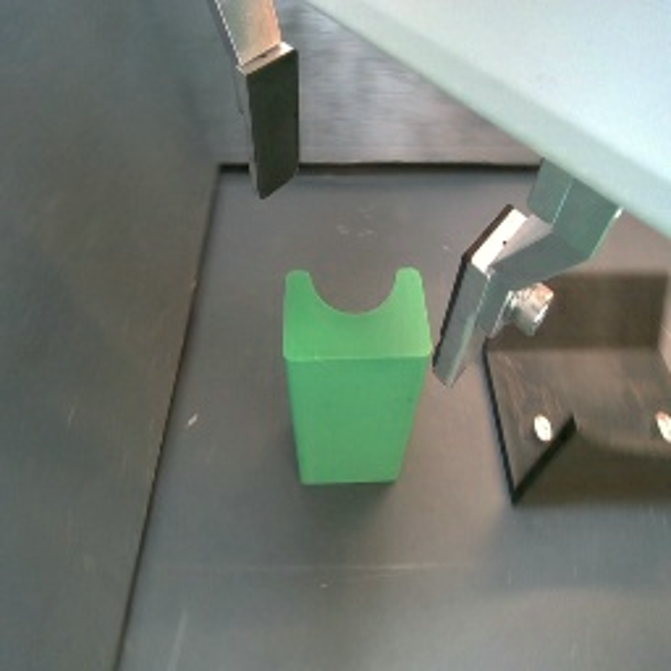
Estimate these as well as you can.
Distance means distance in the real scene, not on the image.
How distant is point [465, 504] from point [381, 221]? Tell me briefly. That's roughly 18.1 cm.
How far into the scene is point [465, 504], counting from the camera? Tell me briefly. It's about 23.7 cm away.
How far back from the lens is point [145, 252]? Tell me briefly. Maybe 27.4 cm.
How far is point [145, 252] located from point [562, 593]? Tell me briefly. My estimate is 29.1 cm.
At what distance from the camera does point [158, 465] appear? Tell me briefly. 24.7 cm or so.
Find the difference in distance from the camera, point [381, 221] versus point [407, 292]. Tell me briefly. 16.5 cm more distance.
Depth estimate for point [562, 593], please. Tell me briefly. Its depth is about 21.5 cm.
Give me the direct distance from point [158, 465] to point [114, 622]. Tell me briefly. Close to 6.7 cm.
